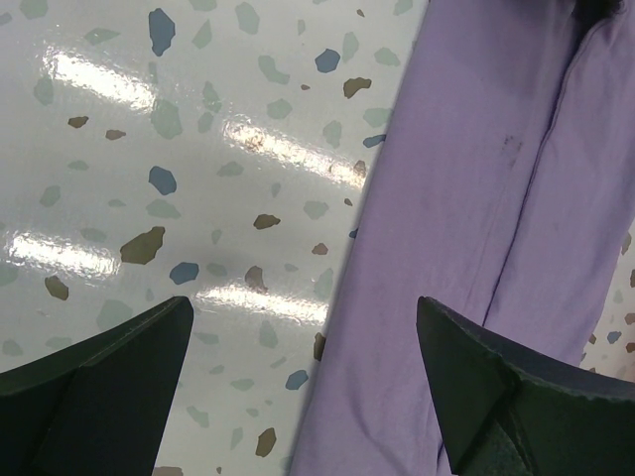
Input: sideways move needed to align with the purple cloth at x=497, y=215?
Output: Right 13.6 cm
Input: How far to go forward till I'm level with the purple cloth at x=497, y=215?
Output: 12.0 cm
